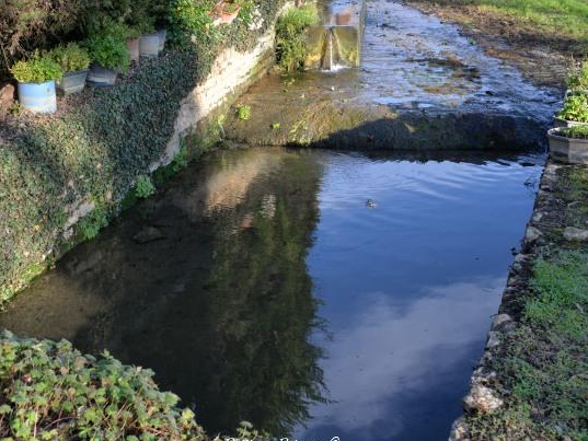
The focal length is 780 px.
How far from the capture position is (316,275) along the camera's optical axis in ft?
28.5

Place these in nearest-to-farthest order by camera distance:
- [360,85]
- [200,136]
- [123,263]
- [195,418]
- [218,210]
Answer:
[195,418] < [123,263] < [218,210] < [200,136] < [360,85]

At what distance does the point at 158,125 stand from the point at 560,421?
24.0 ft

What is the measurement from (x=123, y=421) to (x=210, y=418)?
6.45ft

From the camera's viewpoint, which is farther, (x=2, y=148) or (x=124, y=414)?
(x=2, y=148)

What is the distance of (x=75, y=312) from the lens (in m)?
7.79

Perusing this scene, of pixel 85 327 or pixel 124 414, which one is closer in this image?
pixel 124 414

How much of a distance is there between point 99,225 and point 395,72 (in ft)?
28.6

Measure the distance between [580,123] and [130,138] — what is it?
606 centimetres

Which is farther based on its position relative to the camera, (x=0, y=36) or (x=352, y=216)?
(x=352, y=216)

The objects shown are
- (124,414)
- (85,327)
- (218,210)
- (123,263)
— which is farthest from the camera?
(218,210)

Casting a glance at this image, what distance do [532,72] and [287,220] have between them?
341 inches

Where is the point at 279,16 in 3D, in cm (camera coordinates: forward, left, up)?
(1708, 31, 444)

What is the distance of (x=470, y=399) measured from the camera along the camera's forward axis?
210 inches

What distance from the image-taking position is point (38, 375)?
438cm

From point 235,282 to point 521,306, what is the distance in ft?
10.3

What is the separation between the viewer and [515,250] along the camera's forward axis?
9275 millimetres

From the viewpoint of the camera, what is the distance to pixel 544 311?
6.51 meters

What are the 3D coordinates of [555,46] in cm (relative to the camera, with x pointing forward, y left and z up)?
(1913, -636, 423)

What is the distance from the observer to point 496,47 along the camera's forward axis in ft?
62.3

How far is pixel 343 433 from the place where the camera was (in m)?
6.06

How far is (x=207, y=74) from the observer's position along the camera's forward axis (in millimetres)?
12768

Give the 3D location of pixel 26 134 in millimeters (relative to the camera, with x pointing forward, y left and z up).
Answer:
(8139, 2788, 903)
